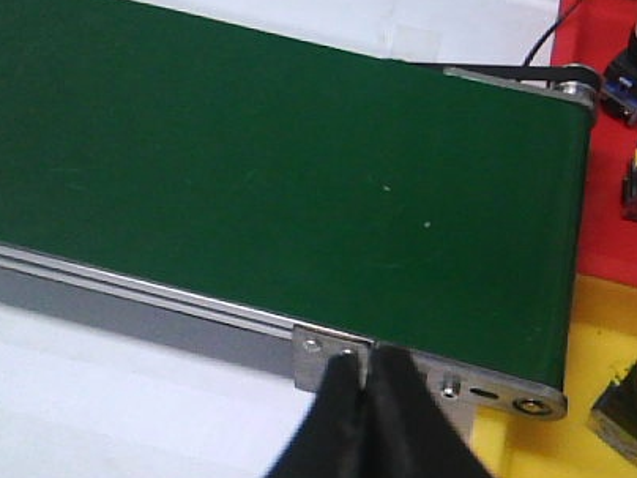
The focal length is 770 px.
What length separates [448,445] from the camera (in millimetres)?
85

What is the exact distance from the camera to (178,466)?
35.8 cm

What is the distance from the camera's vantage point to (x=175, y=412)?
1.215 ft

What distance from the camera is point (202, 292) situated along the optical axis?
0.322 metres

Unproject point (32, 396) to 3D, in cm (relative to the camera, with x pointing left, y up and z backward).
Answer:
(13.2, -7.2, -37.3)

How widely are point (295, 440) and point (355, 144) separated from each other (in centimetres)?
28.0

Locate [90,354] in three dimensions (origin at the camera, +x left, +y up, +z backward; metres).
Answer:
(0.109, -0.055, -0.383)

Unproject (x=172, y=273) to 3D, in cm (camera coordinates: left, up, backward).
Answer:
(6.0, -1.4, -32.6)

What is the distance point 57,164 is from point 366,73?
0.493 ft

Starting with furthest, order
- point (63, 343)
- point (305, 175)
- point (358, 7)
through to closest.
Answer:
point (358, 7), point (63, 343), point (305, 175)

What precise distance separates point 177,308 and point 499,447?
0.148m

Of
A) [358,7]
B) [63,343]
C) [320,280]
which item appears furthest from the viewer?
[358,7]

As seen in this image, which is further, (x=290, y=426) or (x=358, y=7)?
(x=358, y=7)

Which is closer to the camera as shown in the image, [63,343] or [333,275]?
[333,275]

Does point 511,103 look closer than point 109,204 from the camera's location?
No

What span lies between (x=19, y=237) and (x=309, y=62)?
0.156 meters

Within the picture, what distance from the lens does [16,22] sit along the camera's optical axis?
393 mm

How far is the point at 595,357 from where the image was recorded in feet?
1.250

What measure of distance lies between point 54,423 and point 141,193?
0.114 metres

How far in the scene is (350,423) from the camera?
0.091 m

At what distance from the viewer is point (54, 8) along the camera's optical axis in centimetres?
39.8

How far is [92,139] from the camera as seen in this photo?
0.359 meters

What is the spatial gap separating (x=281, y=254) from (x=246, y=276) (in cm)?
1.8
